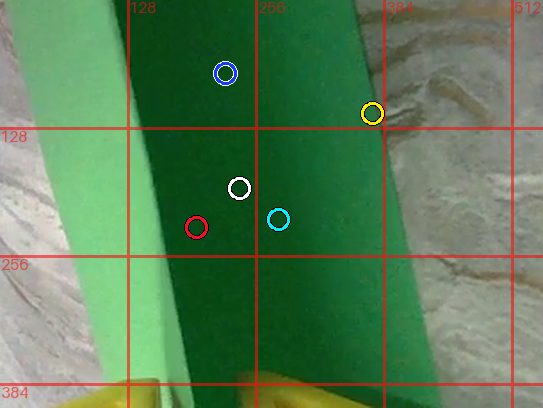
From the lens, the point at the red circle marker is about 9 centimetres away.
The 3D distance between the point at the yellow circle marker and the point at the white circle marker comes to 2 centimetres.
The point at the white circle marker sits 9 centimetres from the camera.
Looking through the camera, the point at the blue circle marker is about 9 centimetres away.
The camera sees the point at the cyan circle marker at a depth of 9 centimetres.
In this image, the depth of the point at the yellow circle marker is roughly 9 centimetres.
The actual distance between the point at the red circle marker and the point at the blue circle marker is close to 2 centimetres.
